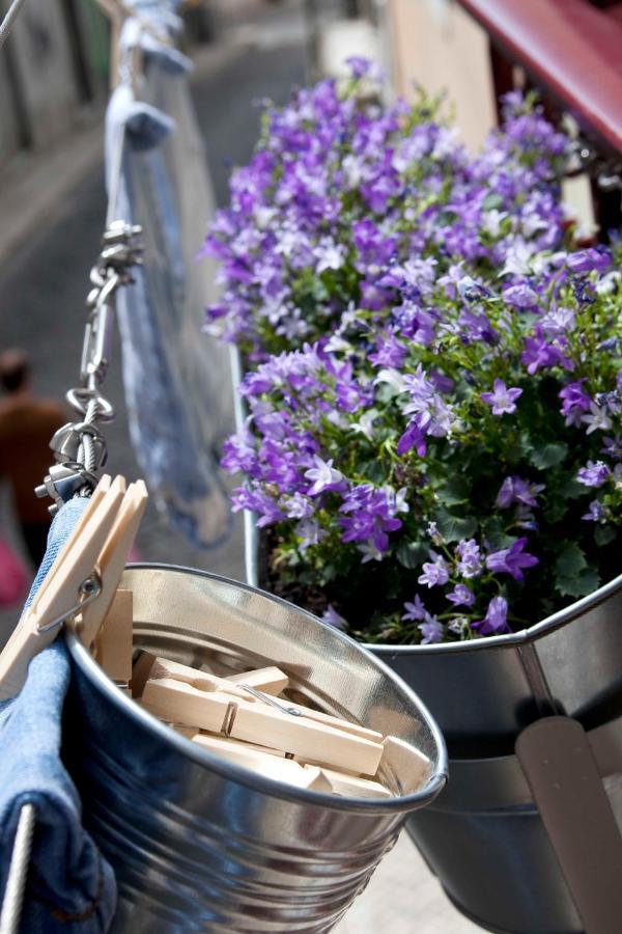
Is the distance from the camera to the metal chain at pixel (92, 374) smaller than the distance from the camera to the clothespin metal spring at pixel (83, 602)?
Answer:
no
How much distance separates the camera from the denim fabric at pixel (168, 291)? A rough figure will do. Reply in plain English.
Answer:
I'd estimate 135 cm.
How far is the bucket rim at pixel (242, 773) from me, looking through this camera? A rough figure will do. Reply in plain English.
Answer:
About 47 cm from the camera.
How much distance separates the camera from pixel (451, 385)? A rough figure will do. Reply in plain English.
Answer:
Looks like 70 cm.
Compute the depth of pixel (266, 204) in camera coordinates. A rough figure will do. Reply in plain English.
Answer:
Approximately 101 cm.
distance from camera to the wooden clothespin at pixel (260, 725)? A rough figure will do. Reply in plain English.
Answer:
Around 54 cm.
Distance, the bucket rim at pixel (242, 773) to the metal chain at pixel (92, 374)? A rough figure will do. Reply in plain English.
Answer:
roughly 24 cm
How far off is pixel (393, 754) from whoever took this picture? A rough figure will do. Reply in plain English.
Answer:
Maybe 55 cm.
